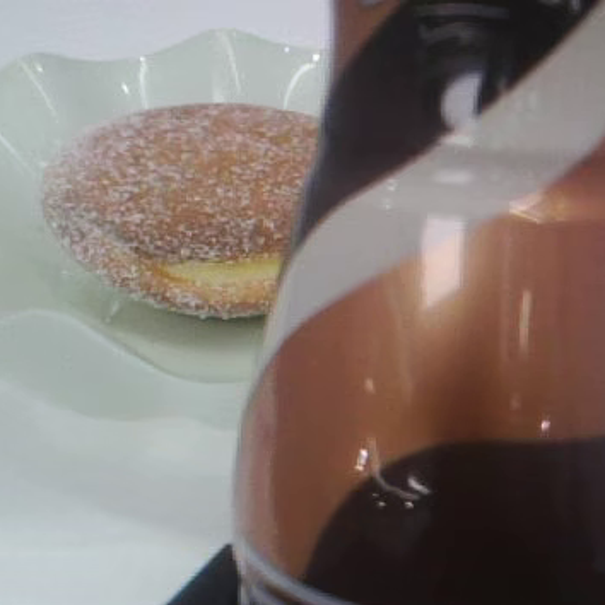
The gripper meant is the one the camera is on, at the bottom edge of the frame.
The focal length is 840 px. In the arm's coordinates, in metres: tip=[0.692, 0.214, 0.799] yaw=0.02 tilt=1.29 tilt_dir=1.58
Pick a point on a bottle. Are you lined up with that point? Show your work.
Bottle: pixel (452, 491)
Where the gripper would land, going straight down: (443, 603)
Error right in the picture ≈ -0.001 m
Error up in the picture ≈ -0.019 m (as if seen from straight overhead; perspective puts the point's pixel above the landing spot)
Picture right, in the arm's axes = (cos(yaw), sin(yaw)) = (cos(0.02), sin(0.02)) = (1.000, 0.020)
Picture up, in the arm's axes = (-sin(yaw), cos(yaw)) = (-0.020, 1.000)
Move = error right × picture right + error up × picture up = -0.001 × (1.000, 0.020) + (-0.019) × (-0.020, 1.000) = (-0.001, -0.019) m
Target = tip + move = (0.692, 0.214) + (-0.001, -0.019) = (0.691, 0.195) m
Length of the move = √((-0.001)² + (-0.019)²) = 0.019 m
Lined up (within 0.02 m)? 0.019 < 0.02, so yes
